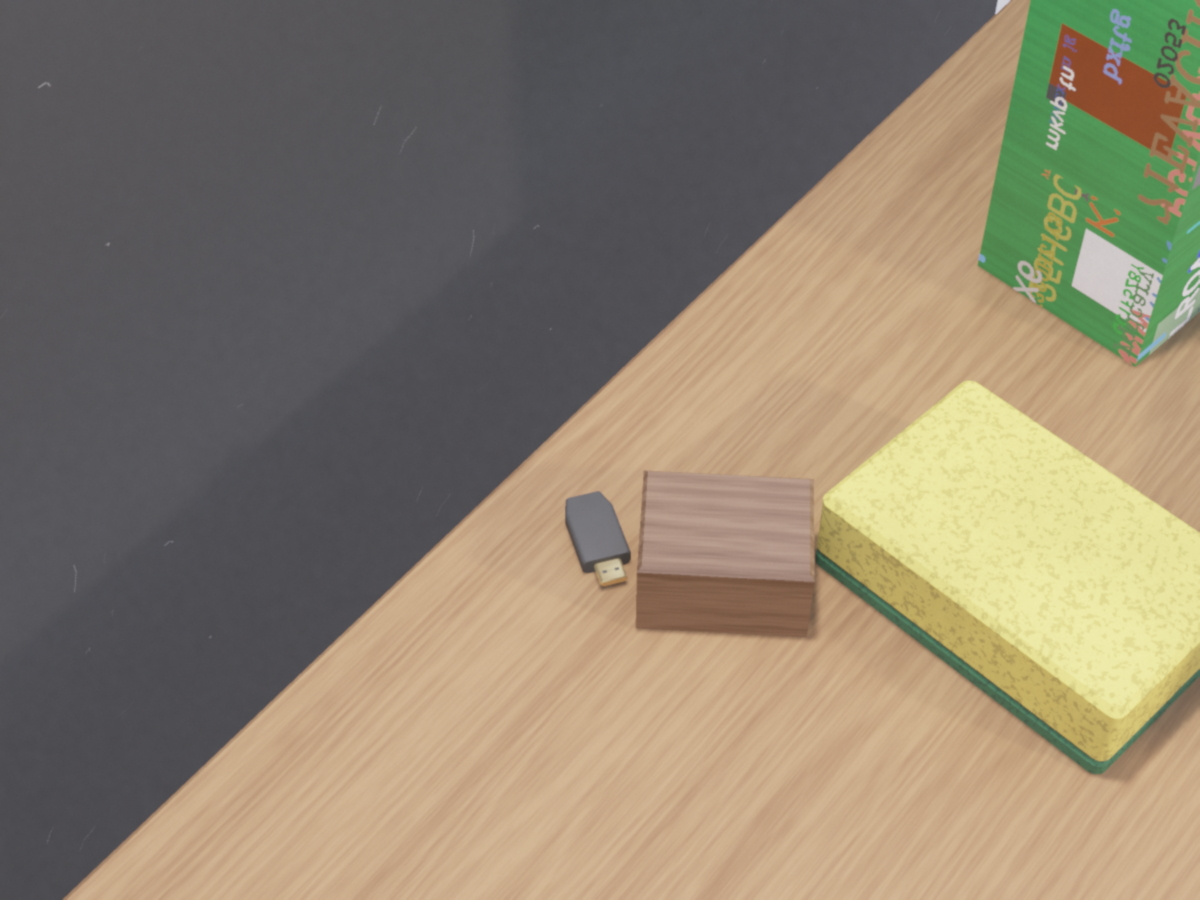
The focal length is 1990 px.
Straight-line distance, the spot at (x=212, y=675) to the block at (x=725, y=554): 26.5 cm.
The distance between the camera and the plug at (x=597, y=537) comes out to 58.1 cm.
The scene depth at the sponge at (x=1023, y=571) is 54.2 cm.
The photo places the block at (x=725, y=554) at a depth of 54.8 cm.
